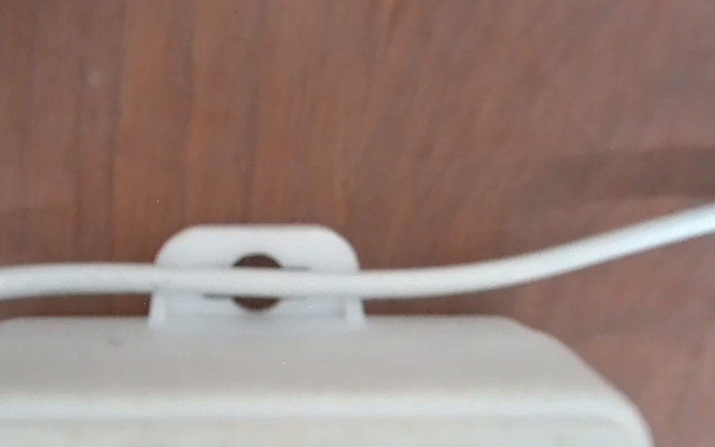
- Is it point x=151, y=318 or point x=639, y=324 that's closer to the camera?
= point x=151, y=318
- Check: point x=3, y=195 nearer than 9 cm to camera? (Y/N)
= Y.
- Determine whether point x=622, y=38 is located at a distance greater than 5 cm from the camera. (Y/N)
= Y.
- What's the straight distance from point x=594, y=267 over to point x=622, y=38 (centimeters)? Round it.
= 3
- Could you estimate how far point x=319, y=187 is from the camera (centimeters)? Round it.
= 8
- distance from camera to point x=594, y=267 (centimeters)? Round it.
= 9
